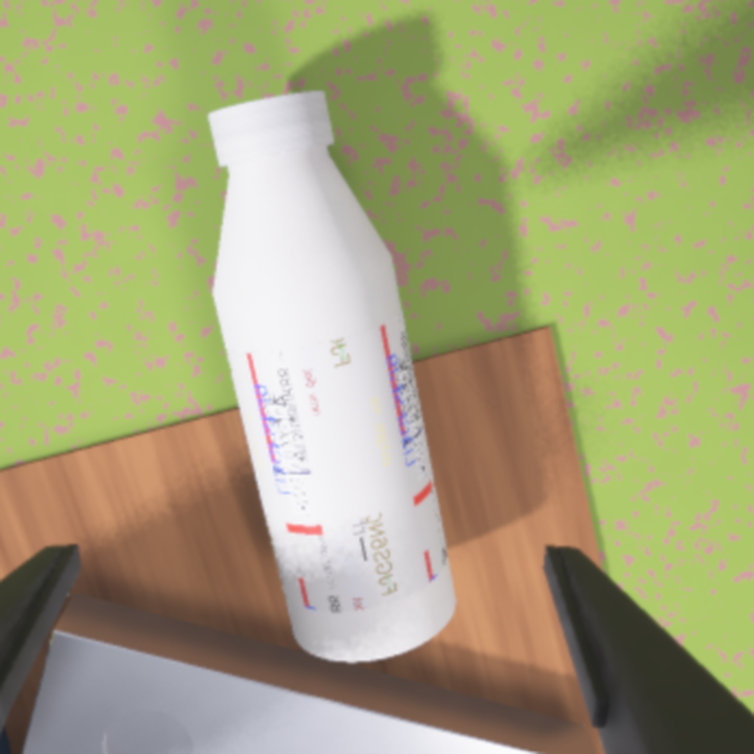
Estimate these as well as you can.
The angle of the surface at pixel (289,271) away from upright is 68°.
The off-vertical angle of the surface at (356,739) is 90°.
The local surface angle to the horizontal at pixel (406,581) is 28°.
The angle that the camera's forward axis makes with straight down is 15°.
